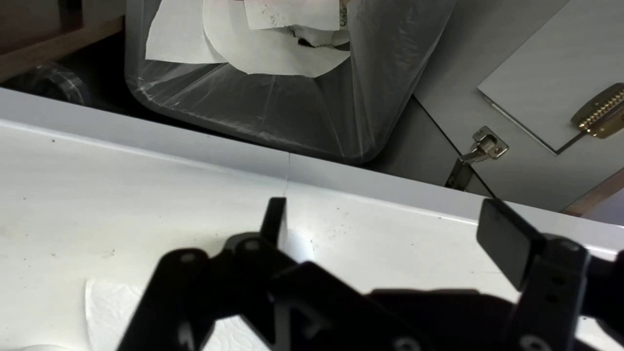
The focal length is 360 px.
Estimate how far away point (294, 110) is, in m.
0.577
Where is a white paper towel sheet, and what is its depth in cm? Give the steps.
Pixel: (310, 18)
Edge pixels: (246, 15), (339, 15)
Size in the image = 339 − 246 = 93 px
Real size ≈ 16.3 cm
Depth = focal length × real size / size in the image = 360 × 16.3 / 93 = 63.1 cm
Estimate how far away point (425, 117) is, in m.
0.535
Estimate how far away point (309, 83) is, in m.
0.626
